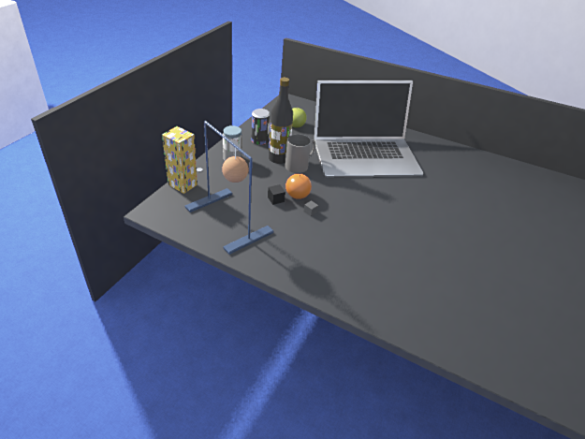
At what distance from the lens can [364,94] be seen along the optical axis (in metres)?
1.710

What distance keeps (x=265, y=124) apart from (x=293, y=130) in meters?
0.187

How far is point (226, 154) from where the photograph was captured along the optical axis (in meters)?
1.590

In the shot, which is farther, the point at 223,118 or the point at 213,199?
the point at 223,118

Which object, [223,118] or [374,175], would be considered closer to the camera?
[374,175]

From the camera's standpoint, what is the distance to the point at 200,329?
178.0 cm

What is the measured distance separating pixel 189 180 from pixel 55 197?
124.6 cm

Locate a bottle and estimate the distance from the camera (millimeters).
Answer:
(280, 124), 1531 millimeters

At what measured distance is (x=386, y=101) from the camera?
1733 mm

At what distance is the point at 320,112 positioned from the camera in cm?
171.5

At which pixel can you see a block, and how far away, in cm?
(276, 194), 143.5 cm

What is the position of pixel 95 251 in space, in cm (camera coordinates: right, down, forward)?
(-76.9, 12.4, 172.0)

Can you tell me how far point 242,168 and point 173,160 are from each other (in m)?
0.318

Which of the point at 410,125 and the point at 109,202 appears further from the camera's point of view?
the point at 410,125

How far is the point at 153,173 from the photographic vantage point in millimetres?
1879

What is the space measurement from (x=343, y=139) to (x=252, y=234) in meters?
0.646

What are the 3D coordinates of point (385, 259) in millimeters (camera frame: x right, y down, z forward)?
(261, 114, 1316)

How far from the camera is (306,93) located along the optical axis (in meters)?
2.010

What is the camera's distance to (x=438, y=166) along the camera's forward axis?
5.573 ft

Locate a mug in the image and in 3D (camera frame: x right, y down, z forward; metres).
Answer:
(299, 153), at (0.021, -0.222, 1.547)
